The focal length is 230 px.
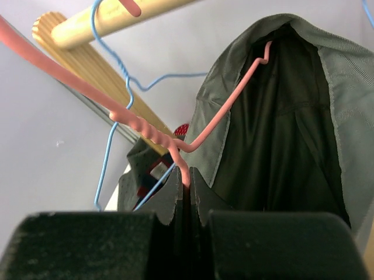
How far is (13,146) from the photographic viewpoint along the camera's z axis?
67.8 centimetres

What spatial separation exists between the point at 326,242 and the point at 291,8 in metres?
0.427

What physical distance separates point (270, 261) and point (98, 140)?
37.55 inches

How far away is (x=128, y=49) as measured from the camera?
572mm

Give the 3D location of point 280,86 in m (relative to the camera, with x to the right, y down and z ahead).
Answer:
(0.097, -0.059, 0.241)

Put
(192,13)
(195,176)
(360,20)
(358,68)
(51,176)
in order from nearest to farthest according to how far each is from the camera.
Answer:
(195,176) < (358,68) < (360,20) < (192,13) < (51,176)

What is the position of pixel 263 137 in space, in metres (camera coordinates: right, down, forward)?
(0.073, -0.005, 0.226)

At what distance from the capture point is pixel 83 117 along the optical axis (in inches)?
33.54

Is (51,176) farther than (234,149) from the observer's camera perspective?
Yes

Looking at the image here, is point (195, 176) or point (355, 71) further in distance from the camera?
point (355, 71)

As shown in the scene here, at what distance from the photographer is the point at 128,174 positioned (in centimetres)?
71.1

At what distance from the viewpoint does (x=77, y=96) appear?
82.7 centimetres

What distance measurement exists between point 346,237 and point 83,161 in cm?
93.2

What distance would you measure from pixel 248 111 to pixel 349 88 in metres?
0.093

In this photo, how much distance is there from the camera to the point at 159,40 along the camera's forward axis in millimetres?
514

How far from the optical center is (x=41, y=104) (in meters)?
0.735

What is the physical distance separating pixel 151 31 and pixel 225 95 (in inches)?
14.03

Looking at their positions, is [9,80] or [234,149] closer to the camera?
[234,149]

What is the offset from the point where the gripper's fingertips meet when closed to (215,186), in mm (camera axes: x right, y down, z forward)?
(27, 23, 72)

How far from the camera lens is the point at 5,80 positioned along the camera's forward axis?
0.657 m

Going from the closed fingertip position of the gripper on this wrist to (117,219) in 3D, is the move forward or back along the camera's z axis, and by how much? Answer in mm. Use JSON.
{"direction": "back", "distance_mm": 116}

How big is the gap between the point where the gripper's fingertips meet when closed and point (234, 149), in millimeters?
94

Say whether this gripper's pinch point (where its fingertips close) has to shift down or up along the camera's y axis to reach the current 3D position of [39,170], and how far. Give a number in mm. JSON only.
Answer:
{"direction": "down", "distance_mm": 72}

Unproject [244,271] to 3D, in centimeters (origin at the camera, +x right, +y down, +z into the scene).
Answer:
(0.7, 1.7, 2.9)

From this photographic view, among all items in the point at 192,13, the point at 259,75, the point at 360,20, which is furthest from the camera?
the point at 192,13

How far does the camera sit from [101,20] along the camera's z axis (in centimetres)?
22.4

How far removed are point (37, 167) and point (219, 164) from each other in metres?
0.730
